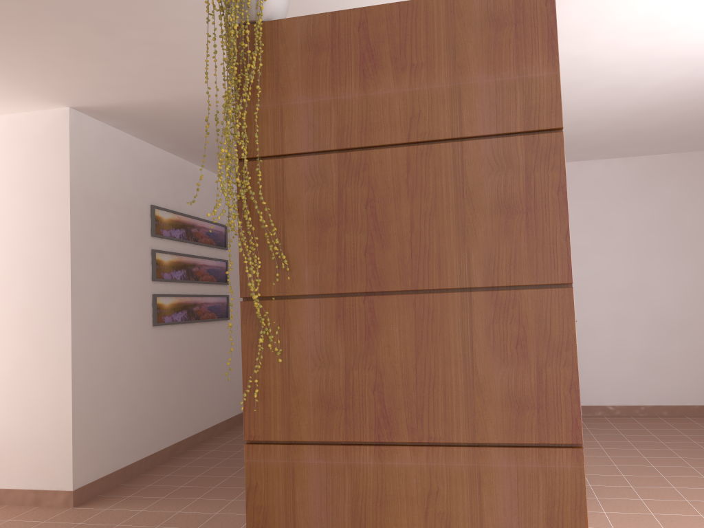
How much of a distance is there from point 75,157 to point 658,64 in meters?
3.62

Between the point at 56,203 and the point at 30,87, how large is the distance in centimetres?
72

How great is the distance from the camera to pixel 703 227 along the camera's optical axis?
5782 millimetres

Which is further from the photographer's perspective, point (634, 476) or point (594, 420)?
point (594, 420)

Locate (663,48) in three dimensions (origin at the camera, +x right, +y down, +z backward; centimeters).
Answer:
(170, -118, -333)

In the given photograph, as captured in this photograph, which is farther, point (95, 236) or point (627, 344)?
point (627, 344)

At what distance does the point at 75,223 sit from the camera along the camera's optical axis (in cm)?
389

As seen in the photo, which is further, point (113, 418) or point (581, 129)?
point (581, 129)

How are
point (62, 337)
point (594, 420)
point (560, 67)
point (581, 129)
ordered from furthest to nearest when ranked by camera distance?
point (594, 420)
point (581, 129)
point (62, 337)
point (560, 67)

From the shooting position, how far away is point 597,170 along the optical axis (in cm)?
602

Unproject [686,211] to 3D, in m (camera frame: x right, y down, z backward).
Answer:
(3.19, -0.50, -5.82)

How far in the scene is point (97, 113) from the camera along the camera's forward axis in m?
4.03

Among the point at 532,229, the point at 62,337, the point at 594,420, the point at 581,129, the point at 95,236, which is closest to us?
the point at 532,229

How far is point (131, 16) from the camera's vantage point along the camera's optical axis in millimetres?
2729

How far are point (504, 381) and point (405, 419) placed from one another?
0.91 feet

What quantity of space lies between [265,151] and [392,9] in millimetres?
524

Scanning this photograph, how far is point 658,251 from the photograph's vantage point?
19.2ft

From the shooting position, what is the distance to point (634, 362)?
585cm

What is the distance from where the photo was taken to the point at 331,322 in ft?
5.48

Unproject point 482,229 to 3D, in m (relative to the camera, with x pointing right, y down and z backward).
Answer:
(0.34, -0.09, -1.59)

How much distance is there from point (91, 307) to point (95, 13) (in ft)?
6.55

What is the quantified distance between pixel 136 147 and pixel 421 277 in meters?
3.63

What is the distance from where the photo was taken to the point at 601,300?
5944 millimetres
